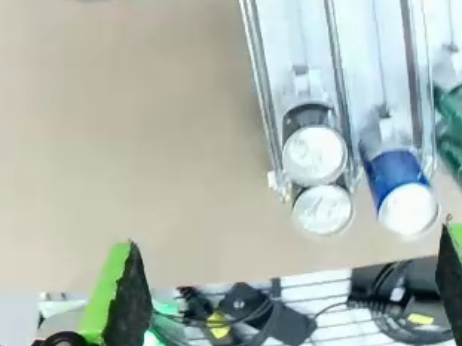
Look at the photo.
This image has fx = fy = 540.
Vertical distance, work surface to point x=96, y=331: 43.2cm
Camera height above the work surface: 51.9cm
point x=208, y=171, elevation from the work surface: 0.0cm
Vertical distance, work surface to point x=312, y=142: 12.4cm
